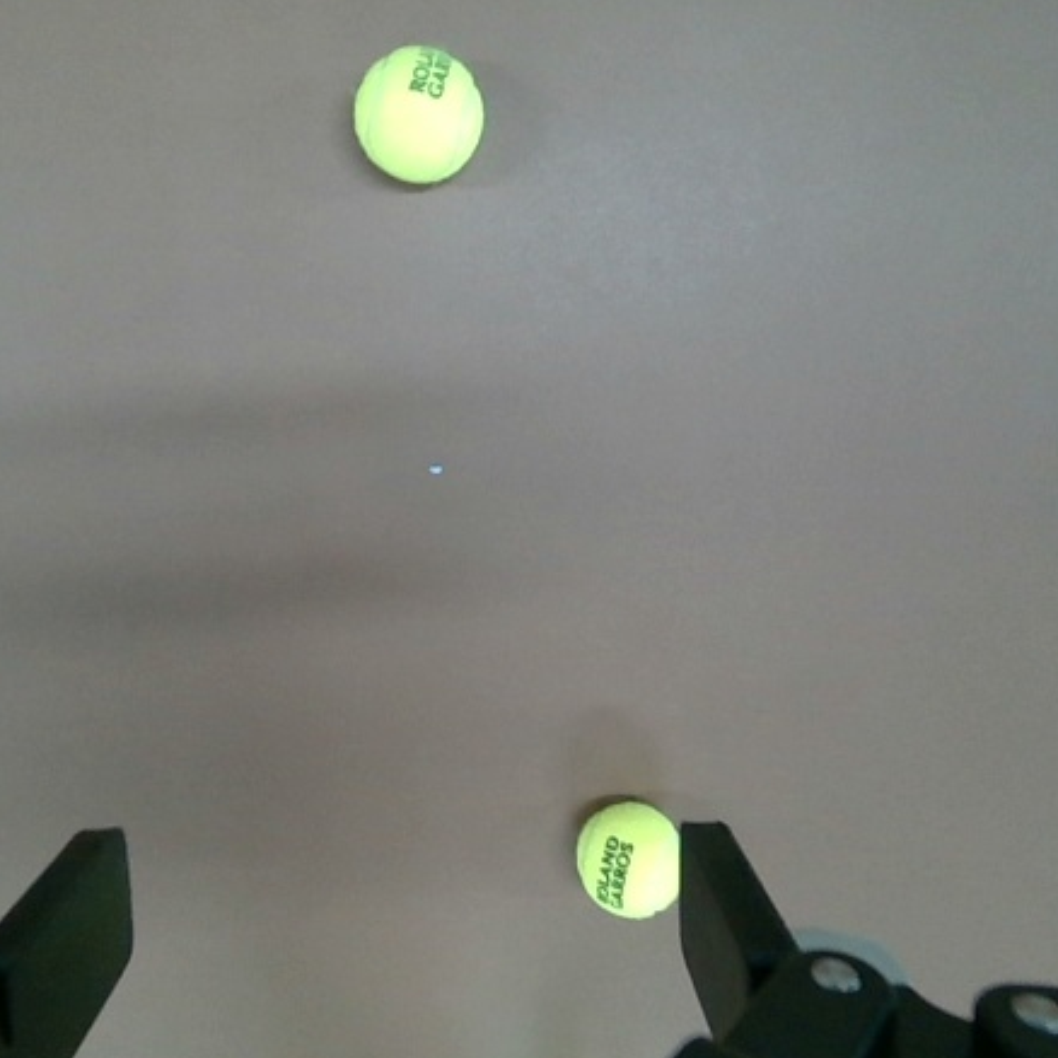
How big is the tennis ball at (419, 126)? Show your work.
Real size ≈ 6.6 cm
Edge pixels: (419, 47), (419, 182)
Apparent size = 182 − 47 = 135 px
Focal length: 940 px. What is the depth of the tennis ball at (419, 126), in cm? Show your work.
Depth = focal length × real size / apparent size = 940 × 6.6 / 135 = 46.0 cm
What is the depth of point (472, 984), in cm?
64.7
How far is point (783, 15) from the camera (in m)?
0.518
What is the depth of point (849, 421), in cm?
56.6
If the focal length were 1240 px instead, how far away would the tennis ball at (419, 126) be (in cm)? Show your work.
Depth = focal length × real size / apparent size = 1240 × 6.6 / 135 = 60.6 cm
